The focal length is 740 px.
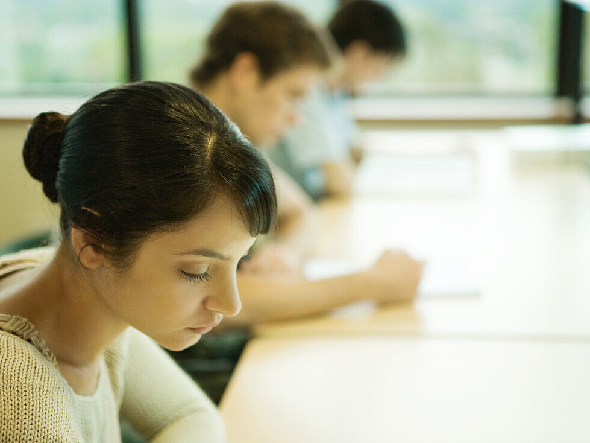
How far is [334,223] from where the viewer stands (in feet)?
6.68

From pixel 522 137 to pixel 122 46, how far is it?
1904 mm

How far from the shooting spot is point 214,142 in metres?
0.74

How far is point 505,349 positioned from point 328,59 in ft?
2.91

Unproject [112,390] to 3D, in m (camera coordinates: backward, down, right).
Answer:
(-0.91, 0.21, -0.22)

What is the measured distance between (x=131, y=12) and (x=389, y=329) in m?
2.67

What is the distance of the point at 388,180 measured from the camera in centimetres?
245

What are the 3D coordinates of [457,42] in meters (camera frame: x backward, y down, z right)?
(-3.52, -0.85, 0.77)

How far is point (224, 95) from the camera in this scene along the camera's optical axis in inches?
68.1

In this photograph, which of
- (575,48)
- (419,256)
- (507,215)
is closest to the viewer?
(419,256)

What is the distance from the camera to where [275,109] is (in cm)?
173

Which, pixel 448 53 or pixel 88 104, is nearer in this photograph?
pixel 88 104

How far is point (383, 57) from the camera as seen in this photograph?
8.90ft

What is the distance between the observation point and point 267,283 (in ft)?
4.36

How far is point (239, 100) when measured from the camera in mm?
1716

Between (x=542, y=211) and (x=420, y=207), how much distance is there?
1.11 ft

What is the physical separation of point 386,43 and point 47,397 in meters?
2.22

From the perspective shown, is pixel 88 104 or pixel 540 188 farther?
pixel 540 188

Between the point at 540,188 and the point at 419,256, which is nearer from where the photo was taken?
the point at 419,256

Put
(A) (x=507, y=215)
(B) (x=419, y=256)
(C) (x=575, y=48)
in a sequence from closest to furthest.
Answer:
(B) (x=419, y=256), (A) (x=507, y=215), (C) (x=575, y=48)

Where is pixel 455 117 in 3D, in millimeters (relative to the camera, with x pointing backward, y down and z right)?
(-3496, -491, 757)

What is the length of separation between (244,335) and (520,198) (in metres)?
1.04

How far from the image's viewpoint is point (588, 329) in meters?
1.25
